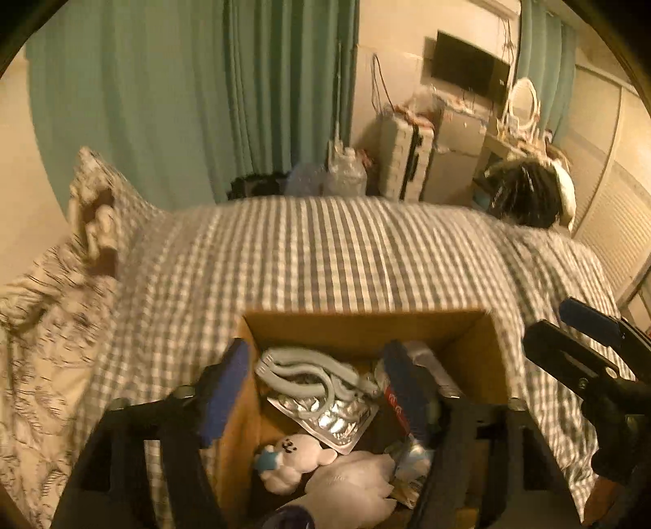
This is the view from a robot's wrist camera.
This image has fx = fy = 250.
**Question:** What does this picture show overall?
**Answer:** A bedroom seen from a robot or hand-held gripper camera, with dark gripper jaws around an open cardboard box of small items in front of checked bedding.

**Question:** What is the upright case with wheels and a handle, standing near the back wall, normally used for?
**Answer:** Carrying belongings when travelling

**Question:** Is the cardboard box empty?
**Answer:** No, it has items in it

**Question:** Taking the point at column 301, row 372 as the closer one, how much farther is the checked duvet at column 346, row 252 (meters)?
**Answer:** Just about 0.13 meters.

